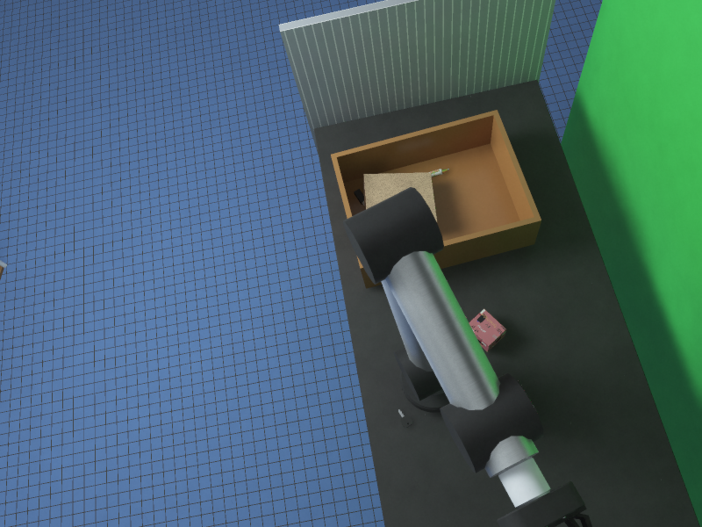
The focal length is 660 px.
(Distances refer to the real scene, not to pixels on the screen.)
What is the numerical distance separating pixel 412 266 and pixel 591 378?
63.0 cm

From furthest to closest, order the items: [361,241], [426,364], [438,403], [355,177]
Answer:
[355,177] > [438,403] > [426,364] > [361,241]

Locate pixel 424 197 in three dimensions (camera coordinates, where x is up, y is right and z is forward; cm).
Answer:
(15.3, 17.0, 153.3)

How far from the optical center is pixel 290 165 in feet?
8.91

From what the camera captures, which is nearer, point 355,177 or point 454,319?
point 454,319

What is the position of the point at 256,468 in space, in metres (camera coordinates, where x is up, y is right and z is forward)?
(-0.696, -0.320, 2.248)

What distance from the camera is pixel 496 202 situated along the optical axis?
1.57 m

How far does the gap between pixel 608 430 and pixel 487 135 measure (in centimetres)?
72.4

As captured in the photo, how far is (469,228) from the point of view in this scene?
1.55 meters

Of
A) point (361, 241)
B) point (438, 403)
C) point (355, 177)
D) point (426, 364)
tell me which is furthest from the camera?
point (355, 177)

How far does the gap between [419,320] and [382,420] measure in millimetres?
494

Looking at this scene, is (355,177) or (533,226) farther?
(355,177)

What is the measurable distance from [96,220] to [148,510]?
46.60 inches

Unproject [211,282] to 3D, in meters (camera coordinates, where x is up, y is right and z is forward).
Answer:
(-0.073, -0.539, 2.549)

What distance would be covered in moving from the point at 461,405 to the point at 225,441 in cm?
150.1

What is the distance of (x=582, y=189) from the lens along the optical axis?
1.91 metres

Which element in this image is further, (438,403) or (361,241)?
(438,403)

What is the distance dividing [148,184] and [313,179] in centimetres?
70.0

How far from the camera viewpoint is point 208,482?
224.9 centimetres

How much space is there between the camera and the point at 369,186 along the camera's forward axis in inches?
60.92

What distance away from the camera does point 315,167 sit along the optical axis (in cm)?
269.8

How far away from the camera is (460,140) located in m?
1.59

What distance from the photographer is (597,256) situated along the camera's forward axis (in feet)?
4.89
